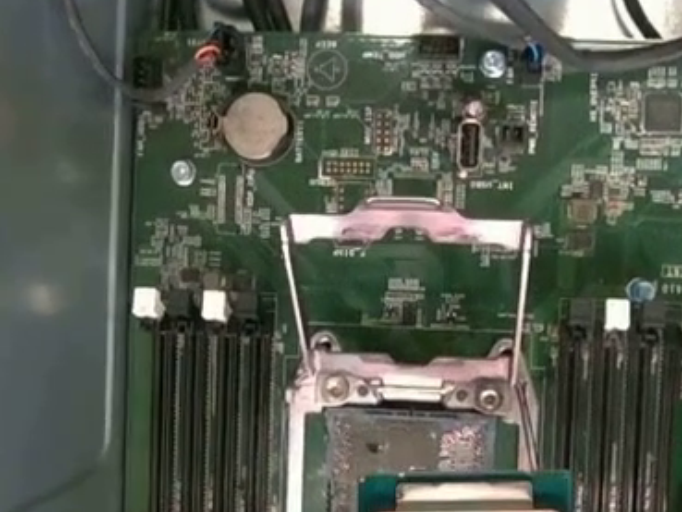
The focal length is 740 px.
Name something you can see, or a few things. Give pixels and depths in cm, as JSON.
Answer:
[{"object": "cpu cover", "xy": [405, 224], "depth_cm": 22.3}, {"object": "thin locking lever", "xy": [525, 263], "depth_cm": 21.2}]

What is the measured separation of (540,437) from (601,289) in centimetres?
4.8

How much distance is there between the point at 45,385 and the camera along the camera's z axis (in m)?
0.199

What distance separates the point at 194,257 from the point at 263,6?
8.4cm

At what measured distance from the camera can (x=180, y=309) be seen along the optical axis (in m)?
0.216

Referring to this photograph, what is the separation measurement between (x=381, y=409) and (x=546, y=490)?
7.6cm

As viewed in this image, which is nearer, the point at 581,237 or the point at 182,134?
the point at 581,237

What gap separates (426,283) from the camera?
0.729ft

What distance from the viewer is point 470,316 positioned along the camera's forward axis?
22.0 cm

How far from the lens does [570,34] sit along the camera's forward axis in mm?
228

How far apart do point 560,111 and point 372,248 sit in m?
0.070

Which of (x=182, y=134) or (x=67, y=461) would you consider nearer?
(x=67, y=461)

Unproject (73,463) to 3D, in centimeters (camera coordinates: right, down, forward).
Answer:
(-7.5, 5.8, 21.3)

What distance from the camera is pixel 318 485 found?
8.84 inches

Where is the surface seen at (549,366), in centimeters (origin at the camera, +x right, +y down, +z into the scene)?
(6.3, 3.3, 21.5)

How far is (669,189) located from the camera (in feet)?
0.690

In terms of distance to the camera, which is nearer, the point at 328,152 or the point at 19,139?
the point at 19,139

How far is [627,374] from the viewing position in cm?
20.8
